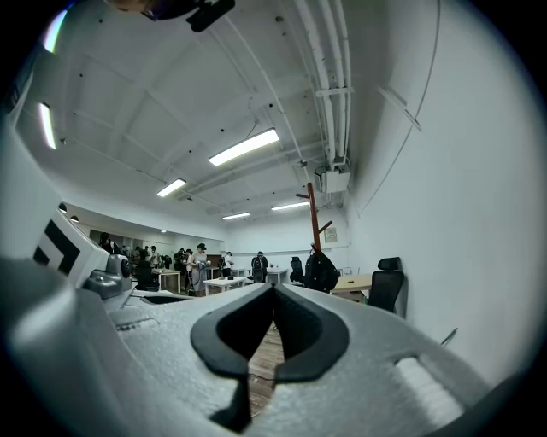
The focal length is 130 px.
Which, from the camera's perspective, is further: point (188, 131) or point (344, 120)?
point (188, 131)

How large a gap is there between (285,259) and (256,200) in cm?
268.5

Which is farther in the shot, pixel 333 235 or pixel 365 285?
pixel 333 235

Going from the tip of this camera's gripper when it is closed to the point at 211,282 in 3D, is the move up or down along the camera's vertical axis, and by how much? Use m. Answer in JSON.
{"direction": "down", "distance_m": 1.349}

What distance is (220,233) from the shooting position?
5825mm

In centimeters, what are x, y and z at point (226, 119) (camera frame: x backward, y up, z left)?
(-202.0, 190.3, 94.0)

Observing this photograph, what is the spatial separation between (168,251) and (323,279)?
658.0 cm

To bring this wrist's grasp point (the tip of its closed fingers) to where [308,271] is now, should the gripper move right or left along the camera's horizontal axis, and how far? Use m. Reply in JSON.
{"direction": "right", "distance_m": 0.150}

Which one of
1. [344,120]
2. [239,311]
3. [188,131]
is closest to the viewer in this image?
[239,311]

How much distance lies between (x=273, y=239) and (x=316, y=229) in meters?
4.82

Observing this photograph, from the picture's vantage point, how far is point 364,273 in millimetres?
2750

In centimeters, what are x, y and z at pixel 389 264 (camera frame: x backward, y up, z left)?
(-127.2, -56.5, -143.6)

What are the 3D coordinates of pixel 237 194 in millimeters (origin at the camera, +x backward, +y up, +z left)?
(-4573, 928, 1396)

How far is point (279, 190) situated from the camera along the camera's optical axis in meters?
4.45

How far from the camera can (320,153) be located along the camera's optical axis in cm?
261.3

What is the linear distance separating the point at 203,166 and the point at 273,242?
12.495 ft

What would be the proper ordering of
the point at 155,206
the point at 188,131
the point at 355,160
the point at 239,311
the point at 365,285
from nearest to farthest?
the point at 239,311 < the point at 365,285 < the point at 188,131 < the point at 355,160 < the point at 155,206

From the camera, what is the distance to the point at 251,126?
87.65 inches

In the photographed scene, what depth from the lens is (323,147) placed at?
7.932 ft

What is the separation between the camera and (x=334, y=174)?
2593mm

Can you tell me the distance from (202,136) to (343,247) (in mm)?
5510

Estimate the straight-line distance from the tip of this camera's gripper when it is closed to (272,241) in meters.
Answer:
5.37

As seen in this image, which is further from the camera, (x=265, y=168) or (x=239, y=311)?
(x=265, y=168)

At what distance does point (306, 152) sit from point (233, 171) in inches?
75.94

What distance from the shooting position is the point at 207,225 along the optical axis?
5.37 meters

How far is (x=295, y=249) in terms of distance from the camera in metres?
5.07

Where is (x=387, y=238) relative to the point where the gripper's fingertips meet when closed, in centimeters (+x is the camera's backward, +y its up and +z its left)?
(-147.4, -23.4, -169.6)
